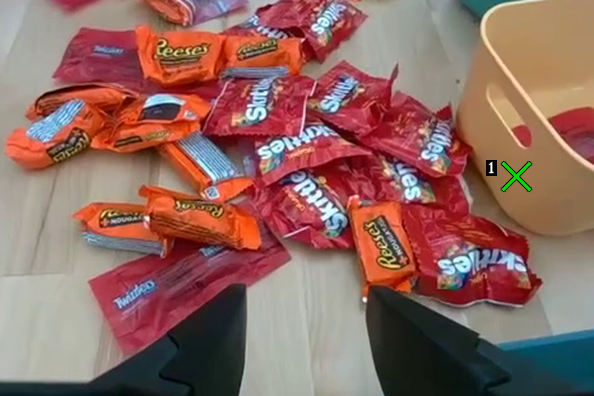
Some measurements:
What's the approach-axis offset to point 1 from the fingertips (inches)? 6 inches
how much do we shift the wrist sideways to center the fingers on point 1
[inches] right by 5 inches
